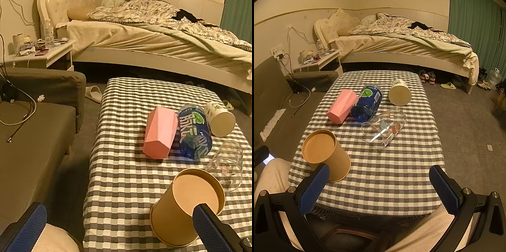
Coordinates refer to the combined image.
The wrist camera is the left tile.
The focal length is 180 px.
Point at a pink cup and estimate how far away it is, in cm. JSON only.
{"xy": [159, 136], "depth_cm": 30.9}
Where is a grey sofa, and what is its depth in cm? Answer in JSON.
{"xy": [7, 160], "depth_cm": 56.1}
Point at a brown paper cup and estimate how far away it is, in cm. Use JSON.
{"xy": [184, 210], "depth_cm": 17.7}
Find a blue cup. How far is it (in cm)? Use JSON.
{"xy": [194, 135], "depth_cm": 30.4}
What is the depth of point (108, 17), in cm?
121.1
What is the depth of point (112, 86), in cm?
52.9
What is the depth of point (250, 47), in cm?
104.5
